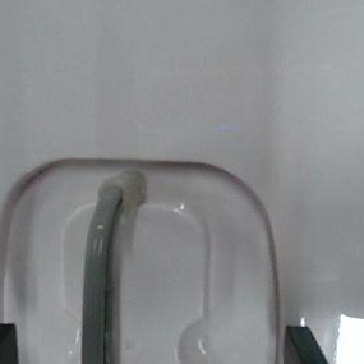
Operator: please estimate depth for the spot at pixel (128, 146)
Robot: 152mm
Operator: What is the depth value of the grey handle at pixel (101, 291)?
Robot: 158mm
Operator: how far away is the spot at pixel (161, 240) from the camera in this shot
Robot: 156mm
